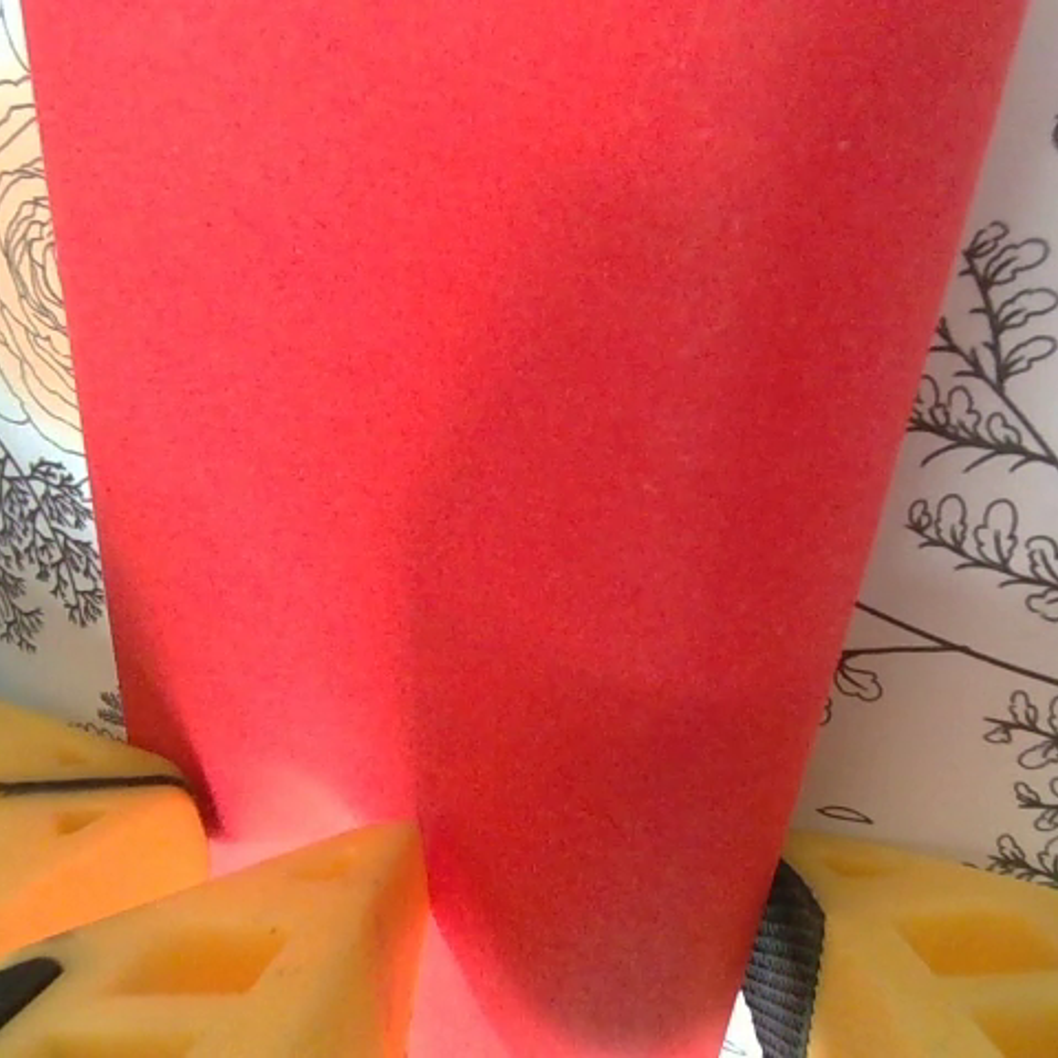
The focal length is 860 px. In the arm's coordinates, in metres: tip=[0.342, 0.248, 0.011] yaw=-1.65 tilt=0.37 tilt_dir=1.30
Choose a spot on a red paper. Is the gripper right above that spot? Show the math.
Red paper: pixel (501, 325)
Going straight down, the gripper lands at: (594, 856)
Gap right in the picture ≈ -0.006 m
Gap up in the picture ≈ 0.057 m
Picture right, in the arm's axes = (cos(yaw), sin(yaw)) = (cos(-1.65), sin(-1.65)) = (-0.079, -0.997)
Picture up, in the arm's axes = (-sin(yaw), cos(yaw)) = (0.997, -0.079)
Move = gap right × picture right + gap up × picture up = -0.006 × (-0.079, -0.997) + 0.057 × (0.997, -0.079) = (0.057, 0.001) m
Target = tip + move = (0.342, 0.248) + (0.057, 0.001) = (0.399, 0.249) m
Length of the move = √(0.057² + 0.001²) = 0.057 m
Lined up (within 0.02 m)? 0.057 ≥ 0.02, so no
